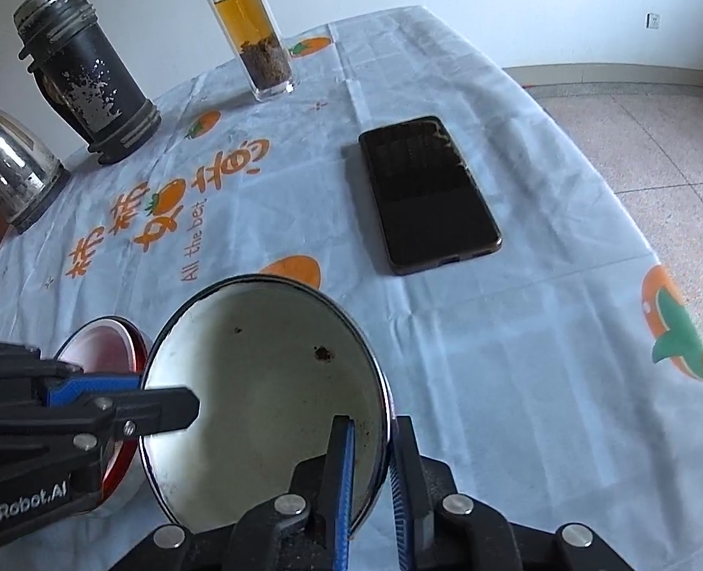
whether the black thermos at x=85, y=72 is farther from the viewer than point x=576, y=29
No.
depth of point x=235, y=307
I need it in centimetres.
16 centimetres.
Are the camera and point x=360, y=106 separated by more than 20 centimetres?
Yes.
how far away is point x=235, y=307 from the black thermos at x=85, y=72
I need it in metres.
0.52 metres.
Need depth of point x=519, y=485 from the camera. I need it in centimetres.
16 centimetres.
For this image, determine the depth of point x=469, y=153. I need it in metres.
0.30 metres.
